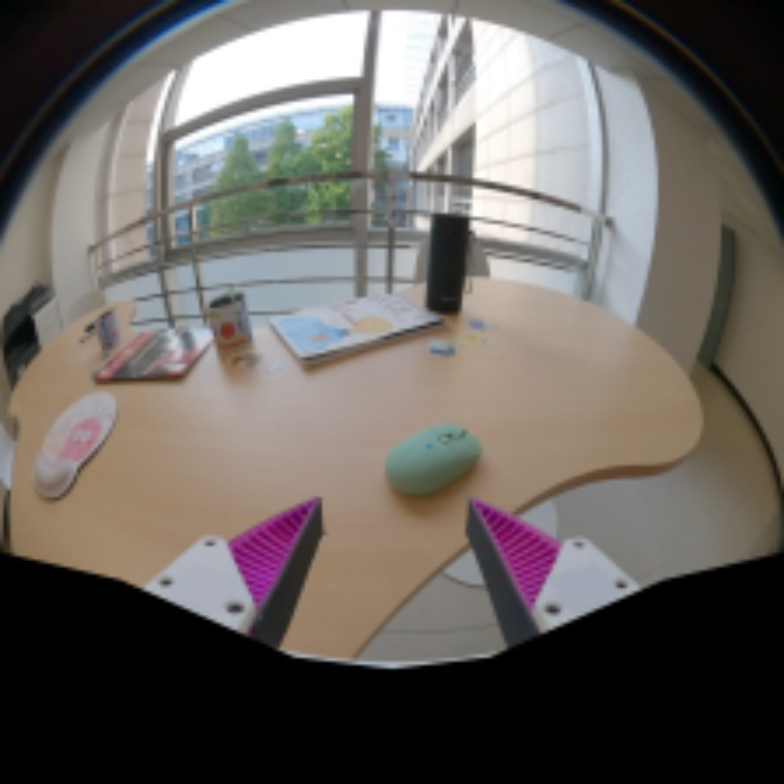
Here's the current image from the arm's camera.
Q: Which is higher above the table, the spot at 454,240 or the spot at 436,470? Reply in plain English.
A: It's the spot at 454,240.
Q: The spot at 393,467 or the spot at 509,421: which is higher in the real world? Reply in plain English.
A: It's the spot at 393,467.
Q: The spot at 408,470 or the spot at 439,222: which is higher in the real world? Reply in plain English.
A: It's the spot at 439,222.
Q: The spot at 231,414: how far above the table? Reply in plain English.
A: It's 0.000 meters up.
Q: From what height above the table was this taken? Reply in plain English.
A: The camera is at 0.232 meters.
